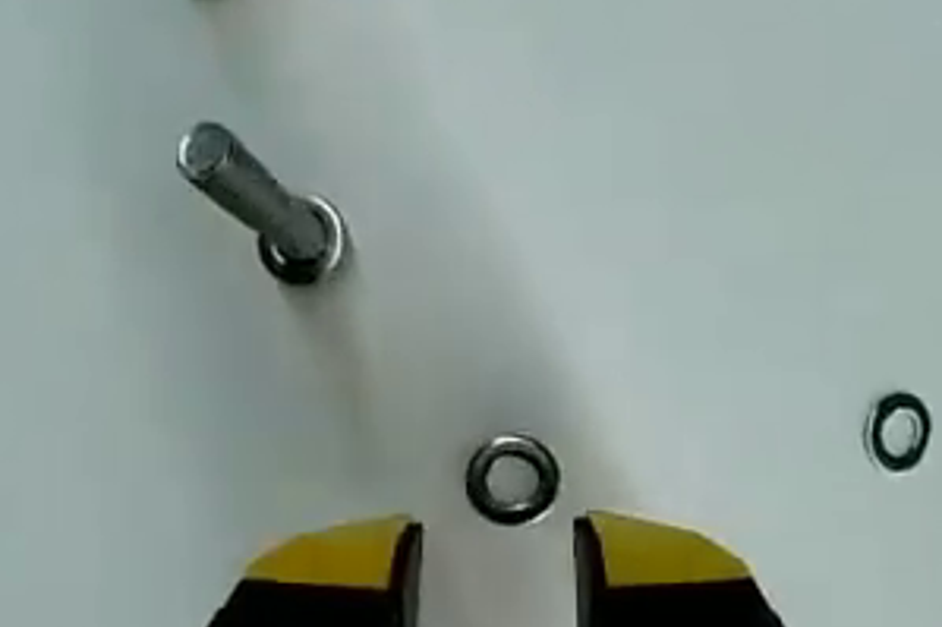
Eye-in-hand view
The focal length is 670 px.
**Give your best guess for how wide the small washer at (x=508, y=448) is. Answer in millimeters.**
19 mm

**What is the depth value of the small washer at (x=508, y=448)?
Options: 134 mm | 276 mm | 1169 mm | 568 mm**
134 mm

